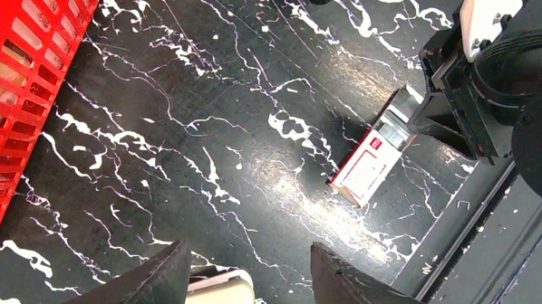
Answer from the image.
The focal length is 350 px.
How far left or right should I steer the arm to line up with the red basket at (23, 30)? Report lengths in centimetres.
15.0 cm to the left
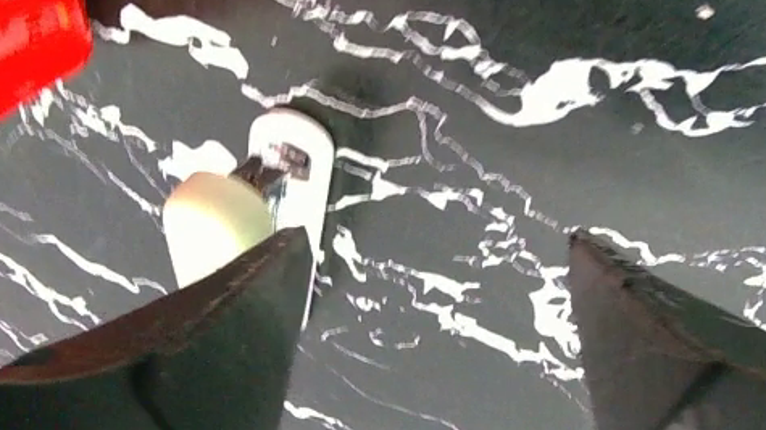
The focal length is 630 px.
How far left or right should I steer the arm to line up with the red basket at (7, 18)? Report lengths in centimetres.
12.7 cm to the left
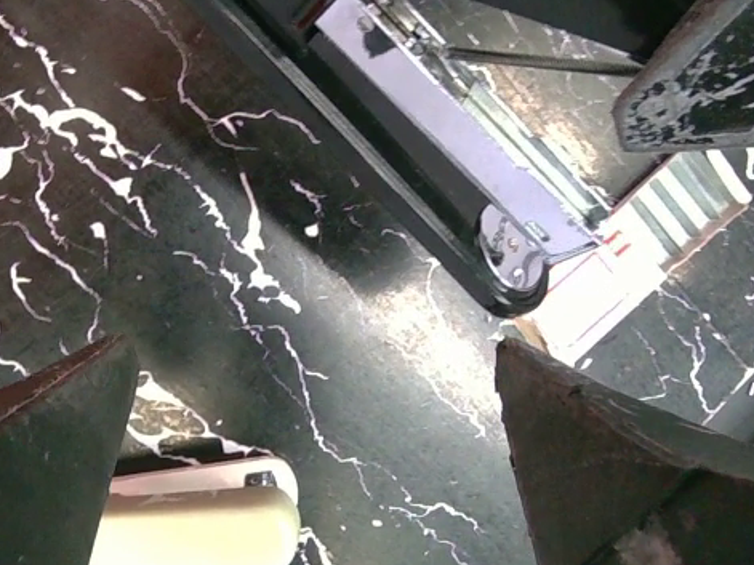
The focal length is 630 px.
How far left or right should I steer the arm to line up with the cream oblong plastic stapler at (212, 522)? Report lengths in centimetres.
3.5 cm to the left
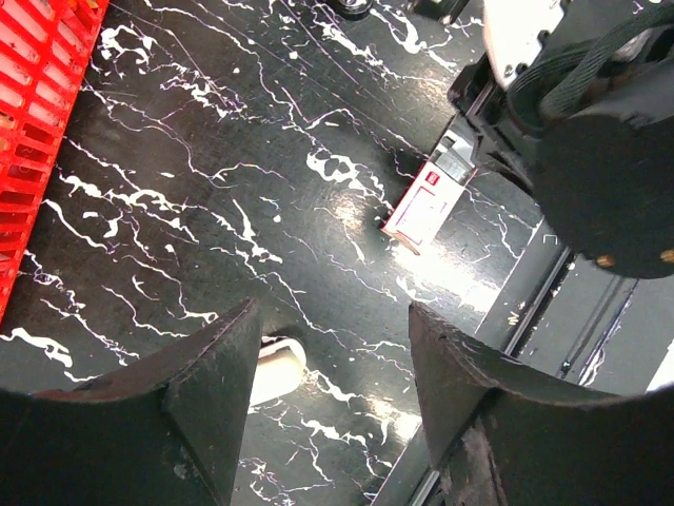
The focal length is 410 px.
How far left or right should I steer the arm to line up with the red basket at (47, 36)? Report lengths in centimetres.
18.5 cm to the left
